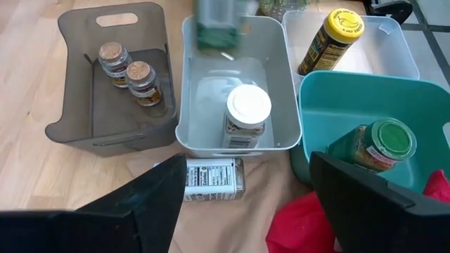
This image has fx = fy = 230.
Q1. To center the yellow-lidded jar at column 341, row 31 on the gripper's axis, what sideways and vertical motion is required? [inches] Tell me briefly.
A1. Correction is 5.3 in right and 2.7 in up.

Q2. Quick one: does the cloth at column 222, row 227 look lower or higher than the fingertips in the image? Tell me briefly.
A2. In the image, the cloth at column 222, row 227 appears lower than the fingertips.

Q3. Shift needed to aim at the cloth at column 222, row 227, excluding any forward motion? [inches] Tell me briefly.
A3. Go 0.5 in left and 6.2 in down.

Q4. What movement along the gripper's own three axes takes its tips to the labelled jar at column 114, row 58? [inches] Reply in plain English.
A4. 6.1 in left, 1.4 in up and 8.5 in forward from the fingertips.

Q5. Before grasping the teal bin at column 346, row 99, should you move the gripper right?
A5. yep

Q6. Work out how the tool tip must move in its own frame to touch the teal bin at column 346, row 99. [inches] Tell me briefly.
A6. Go 6.7 in right, 1.0 in down and 9.2 in forward.

